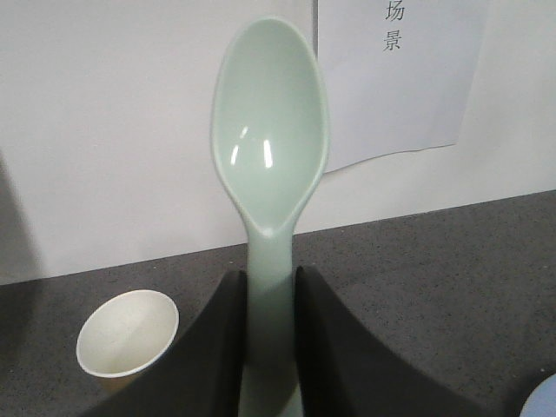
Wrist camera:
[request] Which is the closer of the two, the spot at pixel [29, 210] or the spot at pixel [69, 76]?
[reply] The spot at pixel [69, 76].
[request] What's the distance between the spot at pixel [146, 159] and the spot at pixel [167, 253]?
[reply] ~16.3 centimeters.
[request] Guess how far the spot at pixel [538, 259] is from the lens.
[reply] ~55.8 centimeters.
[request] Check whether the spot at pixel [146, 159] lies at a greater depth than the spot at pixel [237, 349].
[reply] Yes.
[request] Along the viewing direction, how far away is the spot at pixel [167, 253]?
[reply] ~64.3 centimeters.
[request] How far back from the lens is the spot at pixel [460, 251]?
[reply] ~58.6 centimeters.
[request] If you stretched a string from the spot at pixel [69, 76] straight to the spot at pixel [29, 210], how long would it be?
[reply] ~20.2 centimeters.
